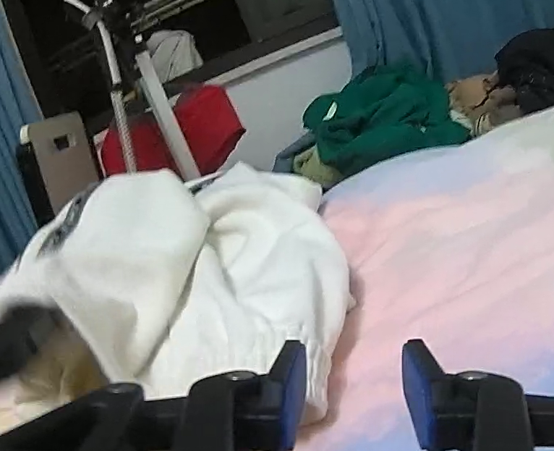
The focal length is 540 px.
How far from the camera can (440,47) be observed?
1.55 m

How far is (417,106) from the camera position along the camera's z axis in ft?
4.41

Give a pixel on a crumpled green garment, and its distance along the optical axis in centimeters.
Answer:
(387, 116), 132.4 centimeters

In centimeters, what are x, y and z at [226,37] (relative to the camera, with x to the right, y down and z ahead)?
(-20.0, -69.6, 191.9)

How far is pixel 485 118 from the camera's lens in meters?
1.28

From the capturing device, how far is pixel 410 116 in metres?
1.32

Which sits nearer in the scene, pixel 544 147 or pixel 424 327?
pixel 424 327

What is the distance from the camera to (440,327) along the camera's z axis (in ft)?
1.05

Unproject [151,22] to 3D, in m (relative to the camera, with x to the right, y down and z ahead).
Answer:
(-0.500, -0.773, 1.941)

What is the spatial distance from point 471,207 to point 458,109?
1146 mm

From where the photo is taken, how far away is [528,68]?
3.966ft

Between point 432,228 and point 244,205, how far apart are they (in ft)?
0.52

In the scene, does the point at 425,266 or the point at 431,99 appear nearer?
the point at 425,266

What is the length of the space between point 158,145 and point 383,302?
980mm

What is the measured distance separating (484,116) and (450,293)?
107.8cm

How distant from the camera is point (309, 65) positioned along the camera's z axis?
1.74 metres

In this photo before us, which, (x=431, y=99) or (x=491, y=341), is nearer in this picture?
(x=491, y=341)

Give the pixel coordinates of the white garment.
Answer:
(199,268)

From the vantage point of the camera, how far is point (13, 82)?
177.1cm
